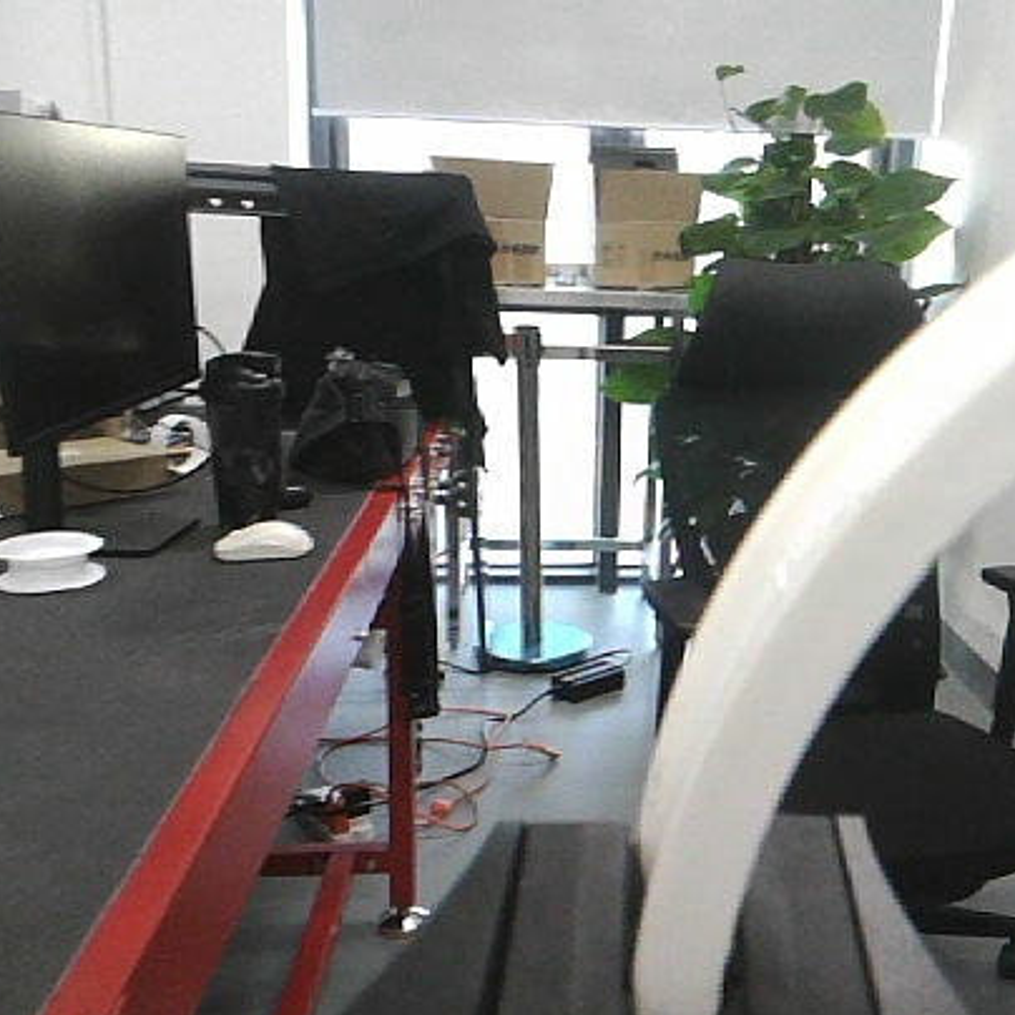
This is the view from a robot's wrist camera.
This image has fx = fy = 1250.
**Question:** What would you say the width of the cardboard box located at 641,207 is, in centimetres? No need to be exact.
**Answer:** Approx. 19 cm

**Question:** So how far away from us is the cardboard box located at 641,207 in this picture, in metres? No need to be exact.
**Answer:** Approx. 2.96 m

